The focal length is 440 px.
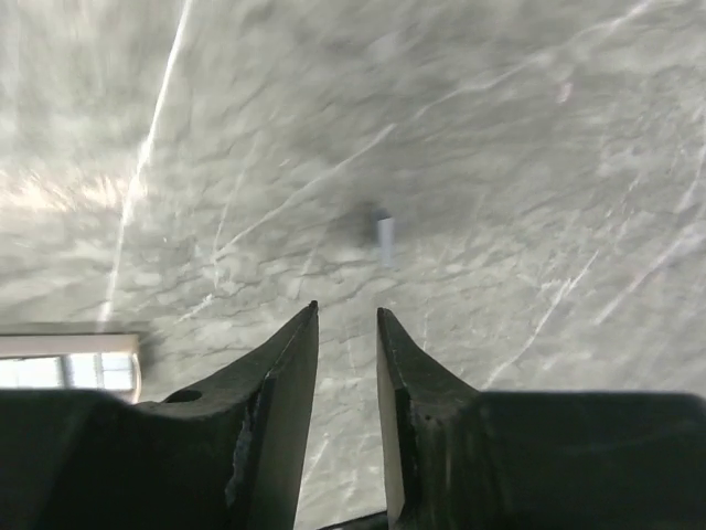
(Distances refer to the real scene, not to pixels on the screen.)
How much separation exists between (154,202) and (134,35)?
57 mm

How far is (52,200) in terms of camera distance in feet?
0.50

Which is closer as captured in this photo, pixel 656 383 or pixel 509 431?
pixel 509 431

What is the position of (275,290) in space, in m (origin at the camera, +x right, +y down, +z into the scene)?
(-0.039, 0.013, 0.198)

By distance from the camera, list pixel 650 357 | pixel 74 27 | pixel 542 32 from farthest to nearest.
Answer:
pixel 650 357, pixel 542 32, pixel 74 27

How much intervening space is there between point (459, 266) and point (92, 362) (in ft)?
0.58

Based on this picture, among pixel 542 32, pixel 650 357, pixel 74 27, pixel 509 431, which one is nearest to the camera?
pixel 509 431

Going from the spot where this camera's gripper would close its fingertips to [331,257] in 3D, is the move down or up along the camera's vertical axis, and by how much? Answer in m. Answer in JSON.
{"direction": "up", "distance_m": 0.021}

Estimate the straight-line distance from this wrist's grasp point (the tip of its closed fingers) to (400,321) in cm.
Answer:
8.5

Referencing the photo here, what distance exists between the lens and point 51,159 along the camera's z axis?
5.82 inches

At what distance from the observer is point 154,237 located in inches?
6.72

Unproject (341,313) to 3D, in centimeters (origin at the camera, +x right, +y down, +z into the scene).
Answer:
(-1.0, 2.5, 21.5)

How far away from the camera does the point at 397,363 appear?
0.307ft

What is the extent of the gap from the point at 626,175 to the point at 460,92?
0.11m

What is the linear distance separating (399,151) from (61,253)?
139 mm

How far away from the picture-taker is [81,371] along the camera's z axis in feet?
0.61

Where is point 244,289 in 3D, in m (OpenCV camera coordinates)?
(-0.052, 0.012, 0.193)

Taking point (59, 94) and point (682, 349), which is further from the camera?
point (682, 349)

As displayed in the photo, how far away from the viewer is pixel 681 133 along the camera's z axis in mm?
228

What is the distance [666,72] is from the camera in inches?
8.16

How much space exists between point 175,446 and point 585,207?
0.24 meters

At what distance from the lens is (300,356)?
109 mm

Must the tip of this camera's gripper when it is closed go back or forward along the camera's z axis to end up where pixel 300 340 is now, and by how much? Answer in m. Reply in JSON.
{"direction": "back", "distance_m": 0.039}

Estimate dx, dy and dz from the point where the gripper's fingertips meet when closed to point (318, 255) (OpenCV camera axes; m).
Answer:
(-0.014, -0.022, 0.047)

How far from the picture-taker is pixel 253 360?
0.314 ft

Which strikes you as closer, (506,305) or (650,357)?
(506,305)
